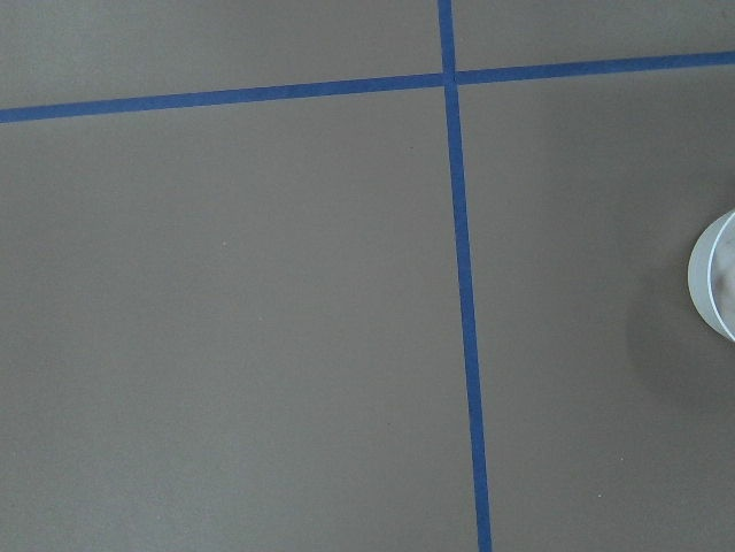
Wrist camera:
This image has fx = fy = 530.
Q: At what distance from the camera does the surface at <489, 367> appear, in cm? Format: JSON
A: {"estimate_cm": 39.4}
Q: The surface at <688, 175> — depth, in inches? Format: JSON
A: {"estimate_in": 15.3}
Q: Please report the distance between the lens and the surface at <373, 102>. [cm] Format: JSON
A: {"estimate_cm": 39.1}
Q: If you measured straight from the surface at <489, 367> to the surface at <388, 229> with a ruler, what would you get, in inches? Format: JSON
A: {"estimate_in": 5.0}
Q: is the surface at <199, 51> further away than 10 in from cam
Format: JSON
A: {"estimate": true}
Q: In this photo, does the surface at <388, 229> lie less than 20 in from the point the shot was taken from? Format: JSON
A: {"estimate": true}
